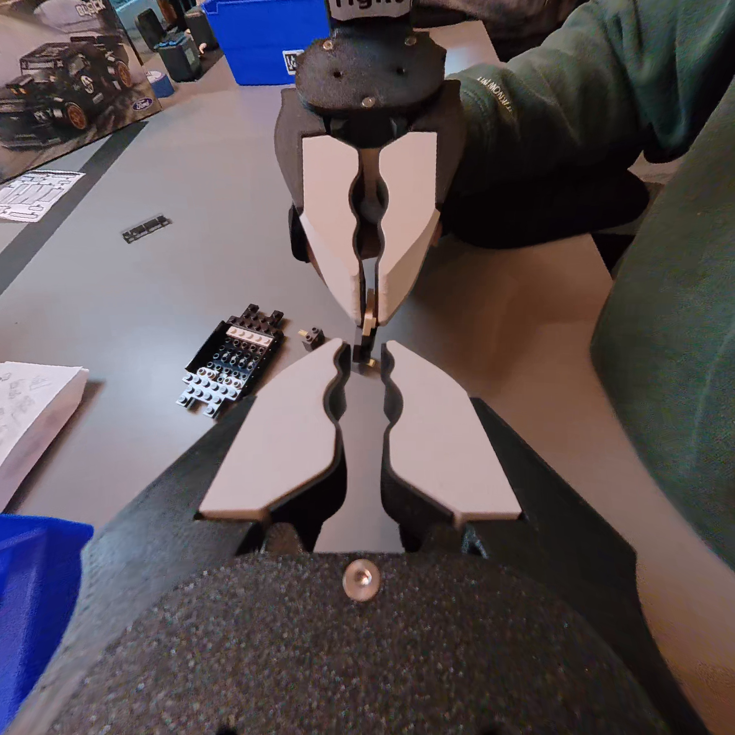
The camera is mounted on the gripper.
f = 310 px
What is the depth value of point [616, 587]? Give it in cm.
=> 5.2 cm
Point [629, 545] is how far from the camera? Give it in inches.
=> 5.8 in
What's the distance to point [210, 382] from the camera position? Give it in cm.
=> 22.2 cm
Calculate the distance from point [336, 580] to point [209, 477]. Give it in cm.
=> 3.7 cm
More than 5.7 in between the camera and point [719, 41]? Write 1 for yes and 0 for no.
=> 1
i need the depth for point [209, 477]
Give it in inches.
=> 2.7 in
